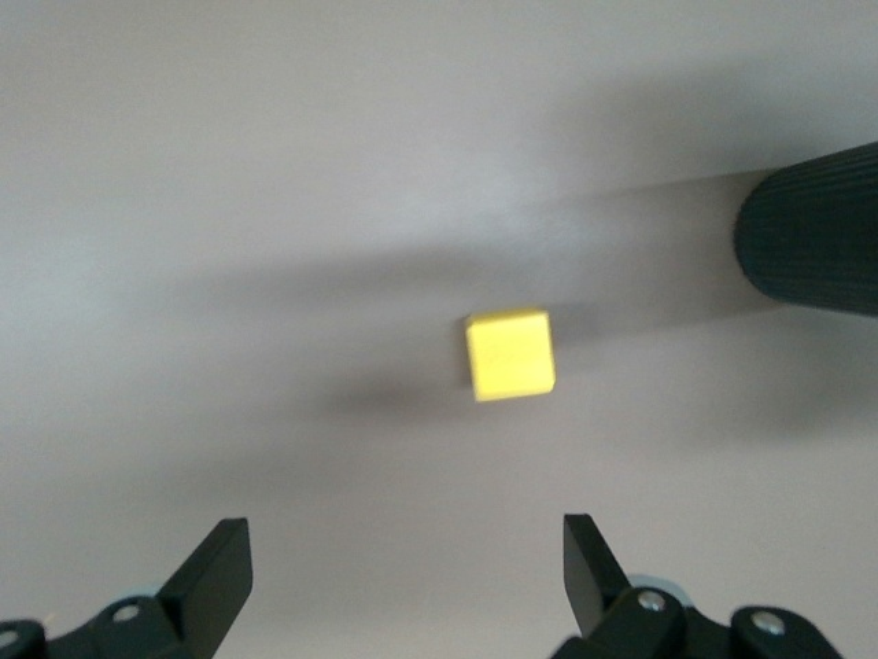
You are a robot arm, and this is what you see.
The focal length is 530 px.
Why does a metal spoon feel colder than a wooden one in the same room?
Metal conducts heat away from your hand faster than wood does.
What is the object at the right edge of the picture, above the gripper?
A dark ribbed cylinder
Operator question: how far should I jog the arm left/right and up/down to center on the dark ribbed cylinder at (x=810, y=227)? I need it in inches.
Right 9 in and up 4 in
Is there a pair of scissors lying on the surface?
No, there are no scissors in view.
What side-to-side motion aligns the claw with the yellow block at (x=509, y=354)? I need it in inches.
Right 2 in
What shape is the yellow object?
The yellow object is shaped like a cube.
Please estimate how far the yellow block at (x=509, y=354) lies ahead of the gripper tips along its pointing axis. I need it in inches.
7 in
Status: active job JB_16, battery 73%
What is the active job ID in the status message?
JB_16
